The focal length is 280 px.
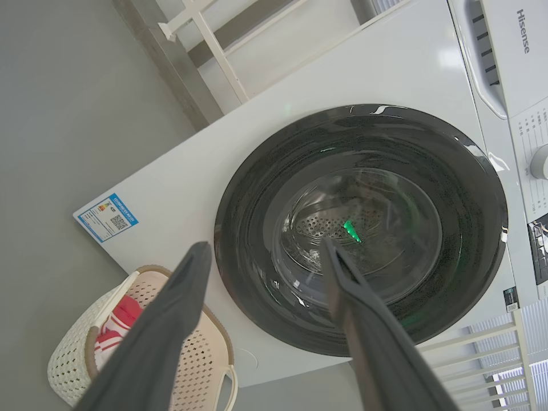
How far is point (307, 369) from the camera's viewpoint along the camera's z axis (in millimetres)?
650

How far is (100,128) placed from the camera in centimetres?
67.5

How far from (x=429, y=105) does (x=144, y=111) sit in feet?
2.511

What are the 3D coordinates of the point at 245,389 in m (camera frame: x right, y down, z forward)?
(-0.077, 0.494, 0.765)

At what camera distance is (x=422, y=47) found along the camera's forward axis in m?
0.326

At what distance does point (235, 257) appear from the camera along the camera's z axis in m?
0.482

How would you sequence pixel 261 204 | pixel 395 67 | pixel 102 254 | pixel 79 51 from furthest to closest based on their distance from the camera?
pixel 79 51
pixel 102 254
pixel 261 204
pixel 395 67

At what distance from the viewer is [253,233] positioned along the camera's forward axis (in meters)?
0.470

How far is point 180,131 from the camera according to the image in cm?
94.4

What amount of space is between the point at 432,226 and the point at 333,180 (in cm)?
18.1

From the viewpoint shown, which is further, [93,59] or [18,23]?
[93,59]

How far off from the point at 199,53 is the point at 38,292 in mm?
910

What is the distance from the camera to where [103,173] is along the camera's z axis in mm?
625

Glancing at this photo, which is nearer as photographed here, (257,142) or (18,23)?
(257,142)

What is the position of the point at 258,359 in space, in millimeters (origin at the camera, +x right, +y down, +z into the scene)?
(-35, 355, 658)

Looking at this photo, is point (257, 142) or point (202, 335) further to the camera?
point (202, 335)

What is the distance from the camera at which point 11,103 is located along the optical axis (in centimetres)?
50.2

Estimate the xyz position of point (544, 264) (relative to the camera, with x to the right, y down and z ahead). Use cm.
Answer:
(47.3, 10.4, 48.2)

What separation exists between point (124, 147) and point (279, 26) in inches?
25.77

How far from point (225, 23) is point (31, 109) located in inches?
27.56

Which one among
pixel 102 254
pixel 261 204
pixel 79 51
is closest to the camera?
pixel 261 204

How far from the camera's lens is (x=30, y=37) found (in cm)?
59.1
